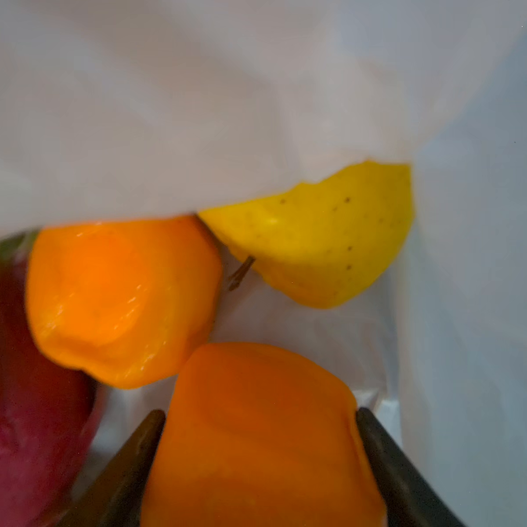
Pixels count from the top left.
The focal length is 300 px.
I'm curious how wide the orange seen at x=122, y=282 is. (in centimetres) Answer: 6.7 cm.
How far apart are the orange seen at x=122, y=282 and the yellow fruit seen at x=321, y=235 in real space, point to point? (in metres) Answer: 0.067 m.
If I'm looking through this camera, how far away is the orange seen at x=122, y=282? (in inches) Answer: 3.9 in.
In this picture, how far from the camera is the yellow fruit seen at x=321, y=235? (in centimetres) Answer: 7.8 cm.
